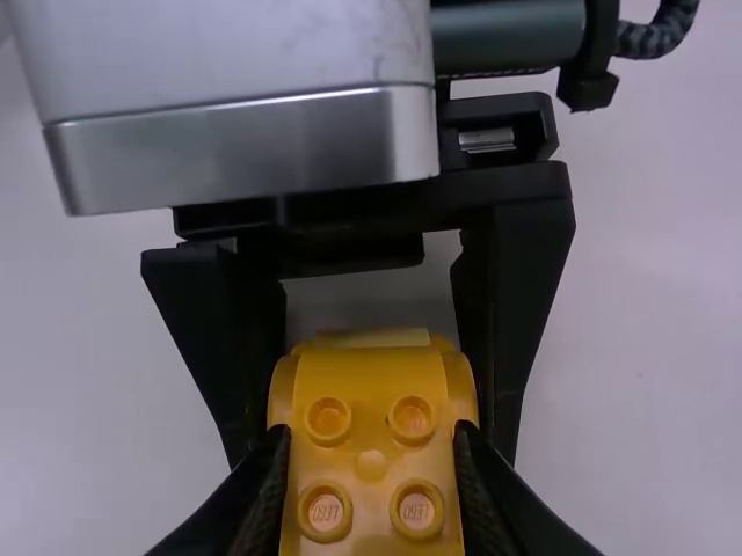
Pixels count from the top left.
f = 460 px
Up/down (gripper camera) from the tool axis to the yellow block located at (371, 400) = up
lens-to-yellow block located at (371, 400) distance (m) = 0.093
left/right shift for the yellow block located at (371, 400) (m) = 0.001 left
